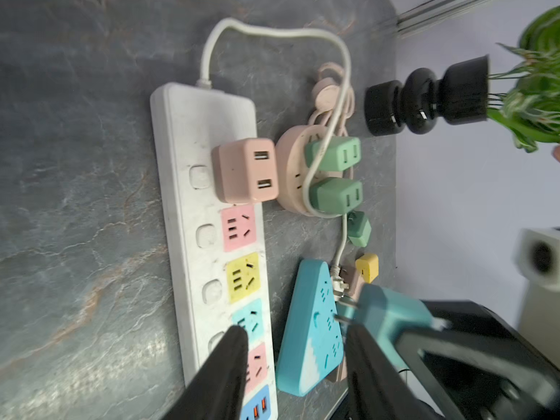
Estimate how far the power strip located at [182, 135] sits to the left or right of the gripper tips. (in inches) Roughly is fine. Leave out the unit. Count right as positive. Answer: -3
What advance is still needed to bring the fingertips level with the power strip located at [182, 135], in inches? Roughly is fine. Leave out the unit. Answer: 4
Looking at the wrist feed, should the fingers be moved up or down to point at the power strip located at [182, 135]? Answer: up
